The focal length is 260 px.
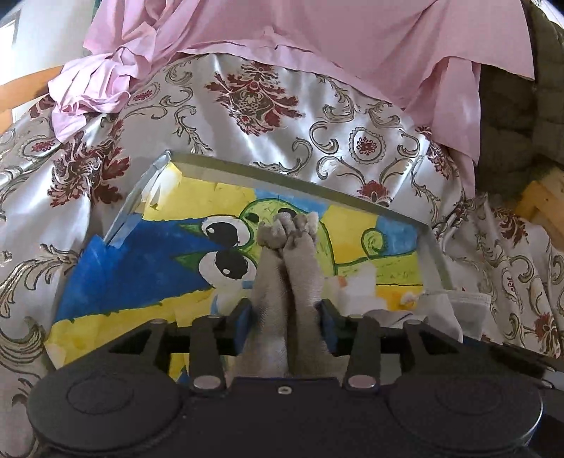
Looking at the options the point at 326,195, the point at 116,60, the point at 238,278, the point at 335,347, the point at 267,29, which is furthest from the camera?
the point at 267,29

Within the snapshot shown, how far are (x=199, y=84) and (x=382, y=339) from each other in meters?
0.437

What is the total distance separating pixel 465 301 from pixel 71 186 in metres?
0.410

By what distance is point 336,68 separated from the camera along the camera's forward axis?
447mm

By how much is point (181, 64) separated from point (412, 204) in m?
0.476

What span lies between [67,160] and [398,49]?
838 millimetres

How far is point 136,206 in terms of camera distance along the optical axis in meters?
0.218

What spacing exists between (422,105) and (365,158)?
1.238 ft

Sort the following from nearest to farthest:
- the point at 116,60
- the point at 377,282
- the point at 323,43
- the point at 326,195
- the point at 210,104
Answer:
the point at 377,282 < the point at 326,195 < the point at 210,104 < the point at 116,60 < the point at 323,43

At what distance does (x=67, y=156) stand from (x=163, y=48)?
1.484 feet

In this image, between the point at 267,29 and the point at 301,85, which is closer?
the point at 301,85

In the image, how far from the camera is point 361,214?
0.318m

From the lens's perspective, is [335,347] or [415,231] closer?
[335,347]

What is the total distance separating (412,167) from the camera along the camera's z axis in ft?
1.212

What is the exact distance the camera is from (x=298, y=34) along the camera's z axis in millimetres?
540

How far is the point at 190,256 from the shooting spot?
23.1 cm

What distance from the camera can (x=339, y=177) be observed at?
1.128 feet

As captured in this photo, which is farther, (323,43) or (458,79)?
(323,43)

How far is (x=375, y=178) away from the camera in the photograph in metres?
0.351

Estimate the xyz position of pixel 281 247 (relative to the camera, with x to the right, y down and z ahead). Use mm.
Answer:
(-2, 2, 159)

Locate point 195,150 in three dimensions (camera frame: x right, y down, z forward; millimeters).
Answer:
(-107, -112, 290)

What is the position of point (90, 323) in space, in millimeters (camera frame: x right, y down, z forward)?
(-139, 57, 144)

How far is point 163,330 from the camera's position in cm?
8.6
